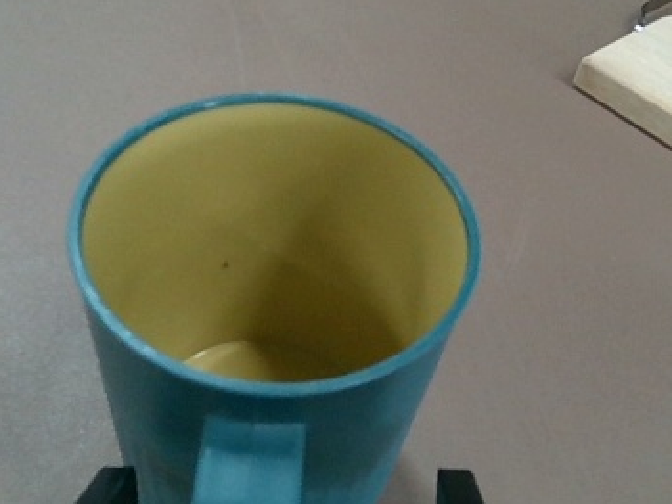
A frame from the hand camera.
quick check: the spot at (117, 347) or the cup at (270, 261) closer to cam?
It looks like the spot at (117, 347) is nearer.
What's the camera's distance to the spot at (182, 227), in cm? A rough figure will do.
Somewhere near 19cm.
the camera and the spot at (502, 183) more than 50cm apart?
no
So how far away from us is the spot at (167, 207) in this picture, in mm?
Close to 184mm.
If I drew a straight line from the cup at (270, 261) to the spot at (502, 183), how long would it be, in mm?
Around 139mm.
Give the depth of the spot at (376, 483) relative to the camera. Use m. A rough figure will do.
0.18m from the camera.
